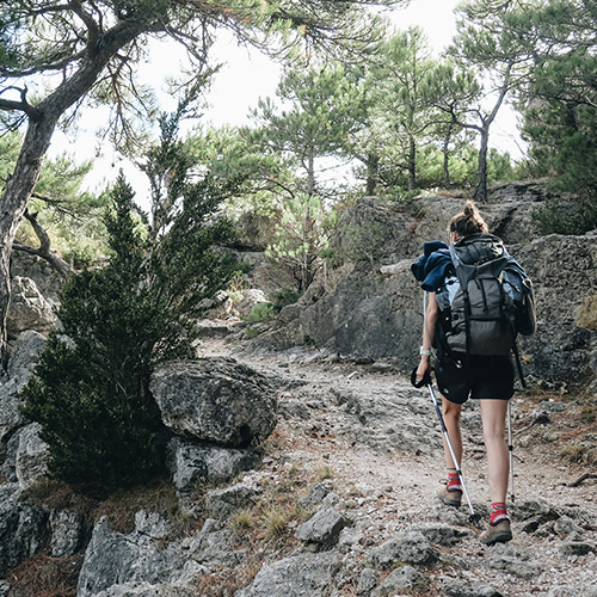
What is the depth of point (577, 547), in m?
3.43
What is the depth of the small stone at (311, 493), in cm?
477.7
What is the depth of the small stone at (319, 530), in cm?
416.8
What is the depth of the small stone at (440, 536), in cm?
367.0
